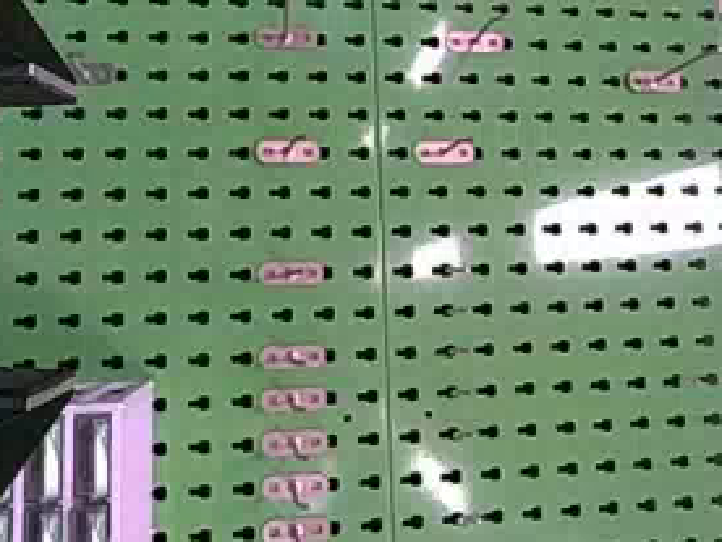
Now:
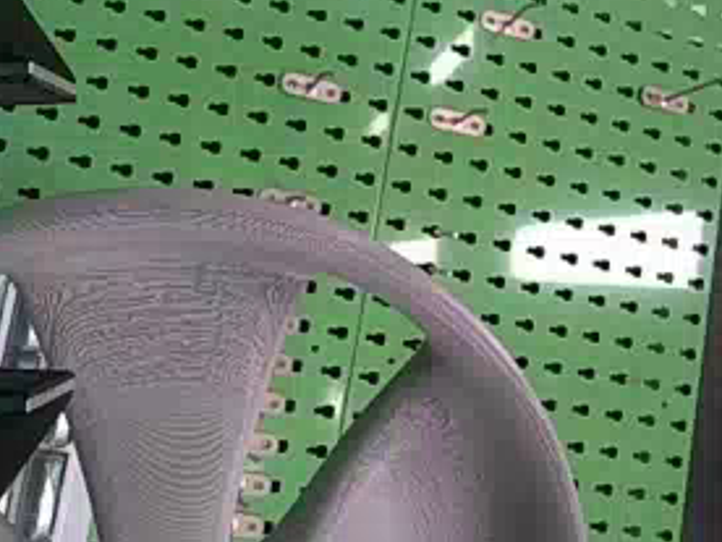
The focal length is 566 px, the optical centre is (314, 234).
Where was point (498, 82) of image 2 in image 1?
[477, 102]
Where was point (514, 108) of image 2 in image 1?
[499, 125]
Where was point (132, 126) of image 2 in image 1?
[115, 232]
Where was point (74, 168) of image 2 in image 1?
[65, 287]
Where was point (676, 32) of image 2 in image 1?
[650, 9]
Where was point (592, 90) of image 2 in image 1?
[576, 88]
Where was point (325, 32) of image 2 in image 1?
[291, 92]
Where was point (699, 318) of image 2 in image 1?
out of view
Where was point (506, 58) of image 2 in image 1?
[480, 76]
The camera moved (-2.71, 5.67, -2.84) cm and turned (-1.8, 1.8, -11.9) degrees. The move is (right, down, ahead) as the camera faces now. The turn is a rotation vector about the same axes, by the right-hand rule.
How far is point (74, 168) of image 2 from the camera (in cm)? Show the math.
Same point in image 1: (65, 287)
Lens distortion: small
Without the rotation = (65, 287) rotated by (1.8, -1.8, 11.9) degrees = (40, 215)
Parallax in y = 215 - 168 = 47 px
Pixels from centre = 215 - 234 = -19 px
Depth = (focal length * move down - pixels from centre * move ahead) / parallax = (566 * 5.67 - (-19) * (-2.84)) / 47 = (3209.22 - 53.96) / 47 = 3155.26 / 47 = 67.1 cm
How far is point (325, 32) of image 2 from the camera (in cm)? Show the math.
Same point in image 1: (291, 92)
Lens distortion: small
Without the rotation = (291, 92) rotated by (1.8, -1.8, 11.9) degrees = (305, 69)
Parallax in y = 69 - 32 = 37 px
Pixels from centre = 69 - 234 = -165 px
Depth = (focal length * move down - pixels from centre * move ahead) / parallax = (566 * 5.67 - (-165) * (-2.84)) / 37 = (3209.22 - 468.6) / 37 = 2740.62 / 37 = 74.1 cm
